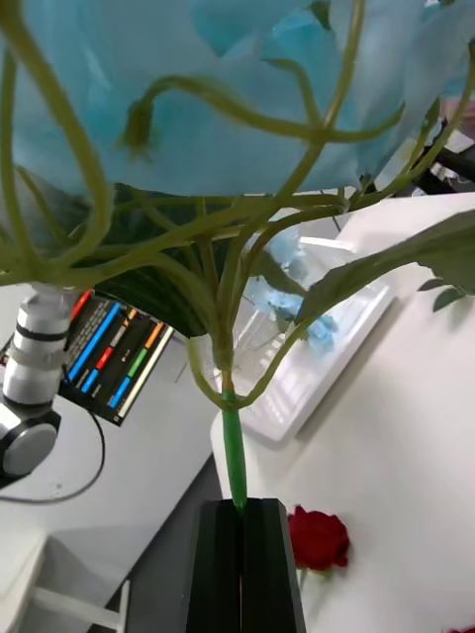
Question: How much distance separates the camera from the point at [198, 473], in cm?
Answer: 287.9cm.

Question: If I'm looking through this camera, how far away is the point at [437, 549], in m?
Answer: 0.385m.

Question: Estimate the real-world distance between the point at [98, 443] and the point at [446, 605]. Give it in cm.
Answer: 254.3cm.

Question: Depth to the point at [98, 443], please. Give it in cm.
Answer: 257.8cm.

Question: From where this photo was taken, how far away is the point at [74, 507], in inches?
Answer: 105.3in.

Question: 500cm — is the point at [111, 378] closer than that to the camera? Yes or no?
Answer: Yes.

